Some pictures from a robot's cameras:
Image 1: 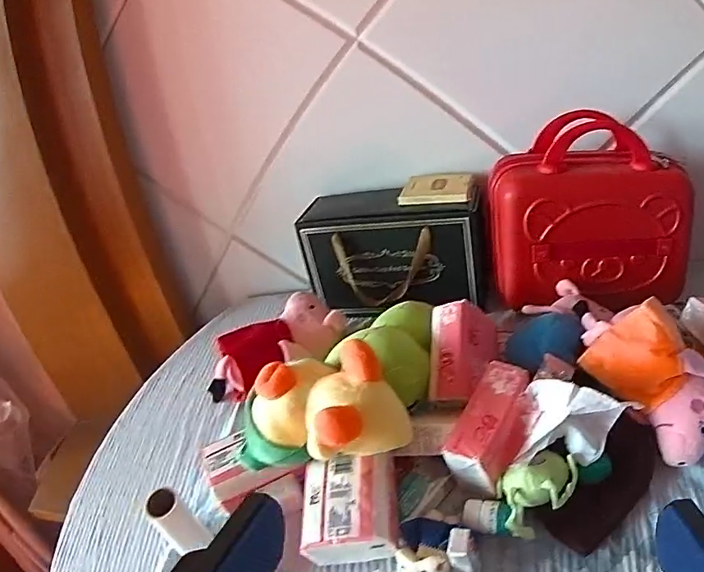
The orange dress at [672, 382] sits 0.444 metres from the camera.
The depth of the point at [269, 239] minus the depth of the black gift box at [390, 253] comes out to 0.190 metres.
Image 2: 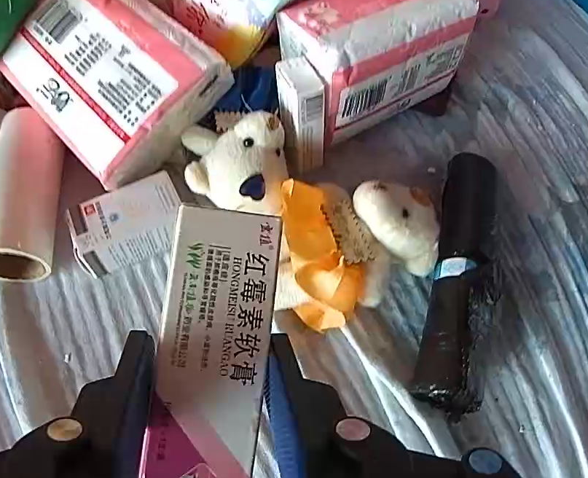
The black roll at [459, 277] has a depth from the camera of 0.221 metres.
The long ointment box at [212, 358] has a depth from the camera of 0.107 metres.
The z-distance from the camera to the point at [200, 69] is 0.202 metres.
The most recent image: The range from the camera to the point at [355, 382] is 0.219 metres.
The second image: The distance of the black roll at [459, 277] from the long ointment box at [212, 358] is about 0.156 metres.
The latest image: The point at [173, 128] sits 0.225 metres from the camera.
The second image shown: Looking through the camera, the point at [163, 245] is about 0.238 metres away.
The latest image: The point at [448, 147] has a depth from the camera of 0.302 metres.
